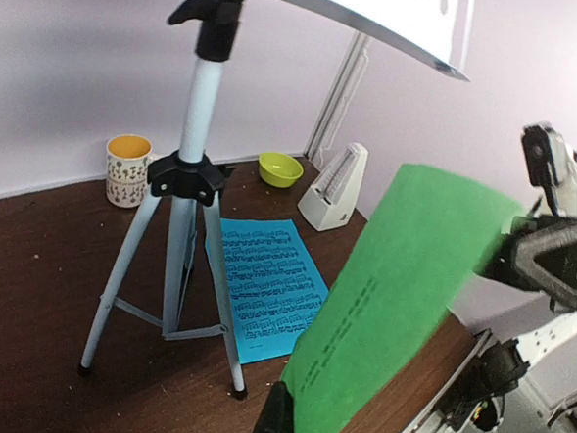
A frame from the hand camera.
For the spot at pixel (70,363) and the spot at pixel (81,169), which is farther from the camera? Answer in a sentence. For the spot at pixel (70,363) versus the spot at pixel (81,169), the deeper object is the spot at pixel (81,169).
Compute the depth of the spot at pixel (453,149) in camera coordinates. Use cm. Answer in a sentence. The spot at pixel (453,149) has a depth from the camera of 69.2 centimeters.
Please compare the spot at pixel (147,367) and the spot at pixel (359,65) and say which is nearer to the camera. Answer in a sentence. Between the spot at pixel (147,367) and the spot at pixel (359,65), the lens is nearest to the spot at pixel (147,367).
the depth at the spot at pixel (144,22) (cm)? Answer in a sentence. The camera's distance to the spot at pixel (144,22) comes out to 49.6 centimeters.
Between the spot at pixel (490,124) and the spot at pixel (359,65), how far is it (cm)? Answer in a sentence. distance from the spot at pixel (359,65) to the spot at pixel (490,124) is roughly 39.8 centimeters
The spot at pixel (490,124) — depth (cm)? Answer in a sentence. In camera coordinates, the spot at pixel (490,124) has a depth of 60.8 centimeters.
